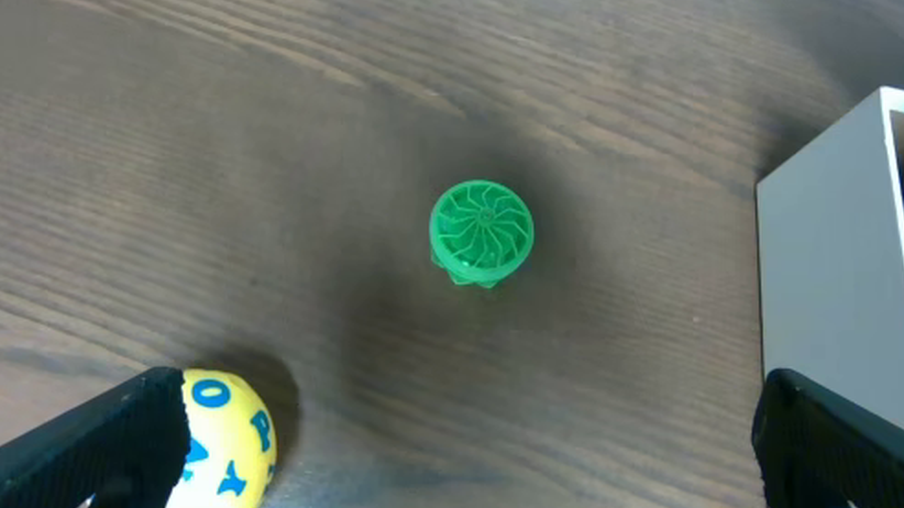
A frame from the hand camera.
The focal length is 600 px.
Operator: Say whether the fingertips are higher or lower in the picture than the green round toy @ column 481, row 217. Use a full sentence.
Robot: In the picture, the fingertips appear lower than the green round toy @ column 481, row 217.
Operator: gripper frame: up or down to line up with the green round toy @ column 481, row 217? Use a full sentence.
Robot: To aim directly at the green round toy @ column 481, row 217, the end effector must shift, in its own frame, down.
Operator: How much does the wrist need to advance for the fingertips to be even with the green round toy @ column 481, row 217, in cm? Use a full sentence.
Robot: In the gripper's forward direction, the gap from the tips to the green round toy @ column 481, row 217 measures 18.9 centimeters.
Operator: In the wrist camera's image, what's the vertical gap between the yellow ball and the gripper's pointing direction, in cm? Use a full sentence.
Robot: The gripper's vertical error to the yellow ball, expressed in its own frame, is 10.6 centimeters down.
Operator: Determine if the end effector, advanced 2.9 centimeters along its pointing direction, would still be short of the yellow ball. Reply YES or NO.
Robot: YES
